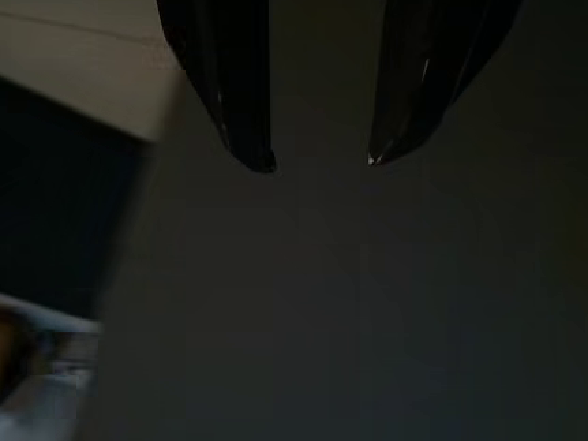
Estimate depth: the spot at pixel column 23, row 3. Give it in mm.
I'd estimate 860 millimeters.

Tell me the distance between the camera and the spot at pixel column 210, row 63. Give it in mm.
Around 79 millimeters.

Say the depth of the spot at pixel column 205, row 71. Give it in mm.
Looks like 81 millimeters.

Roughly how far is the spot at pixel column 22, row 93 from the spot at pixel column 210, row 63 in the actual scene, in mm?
About 1037 millimeters apart.

